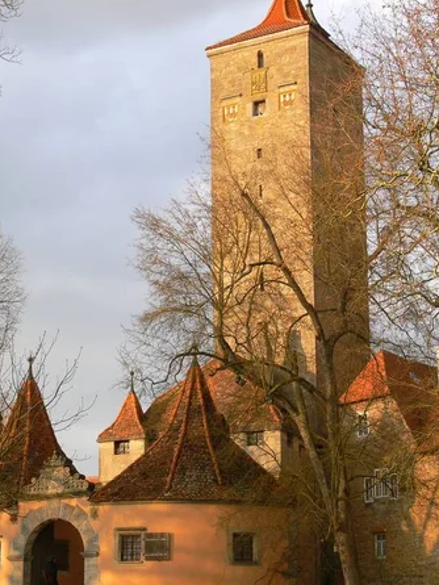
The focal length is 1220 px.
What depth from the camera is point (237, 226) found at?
35.0m

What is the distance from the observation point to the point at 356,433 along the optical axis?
36.4m

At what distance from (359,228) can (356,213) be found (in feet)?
9.59

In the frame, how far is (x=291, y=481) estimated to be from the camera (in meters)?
31.7

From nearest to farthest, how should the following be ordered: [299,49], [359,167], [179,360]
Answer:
[359,167] → [179,360] → [299,49]

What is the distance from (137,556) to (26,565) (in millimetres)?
4288

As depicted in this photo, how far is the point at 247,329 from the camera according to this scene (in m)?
30.5

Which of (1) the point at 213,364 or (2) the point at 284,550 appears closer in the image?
(2) the point at 284,550

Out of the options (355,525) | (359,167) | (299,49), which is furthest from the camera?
(299,49)

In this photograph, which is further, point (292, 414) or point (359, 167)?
point (292, 414)

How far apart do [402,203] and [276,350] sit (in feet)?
53.7

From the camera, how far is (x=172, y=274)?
112 feet

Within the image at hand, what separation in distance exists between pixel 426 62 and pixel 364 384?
21.1 metres

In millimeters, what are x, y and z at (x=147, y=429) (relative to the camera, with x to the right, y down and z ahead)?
(-2276, 4345, 38800)

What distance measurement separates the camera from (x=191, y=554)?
30110 mm

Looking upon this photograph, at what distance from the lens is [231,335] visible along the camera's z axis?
104ft

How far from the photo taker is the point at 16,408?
20987 mm

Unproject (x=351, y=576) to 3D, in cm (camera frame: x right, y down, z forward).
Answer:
(312, 670, 2885)

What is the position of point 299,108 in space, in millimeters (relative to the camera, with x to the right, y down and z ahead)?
(2844, -6585, 44099)

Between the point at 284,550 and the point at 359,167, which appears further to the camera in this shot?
the point at 284,550

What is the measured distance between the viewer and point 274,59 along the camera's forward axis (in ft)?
149

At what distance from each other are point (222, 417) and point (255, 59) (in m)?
17.3

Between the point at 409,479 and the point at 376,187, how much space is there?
683 centimetres
